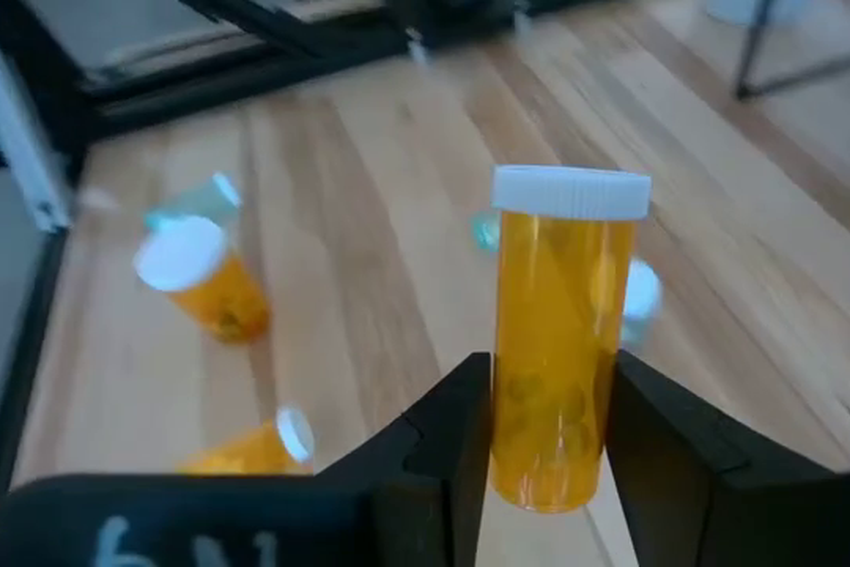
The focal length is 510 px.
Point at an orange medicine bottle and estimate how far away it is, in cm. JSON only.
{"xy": [572, 207], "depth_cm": 8.2}
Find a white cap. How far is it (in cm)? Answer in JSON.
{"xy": [180, 257], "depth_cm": 26.4}
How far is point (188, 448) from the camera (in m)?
0.270
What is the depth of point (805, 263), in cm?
30.4
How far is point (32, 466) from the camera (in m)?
0.272
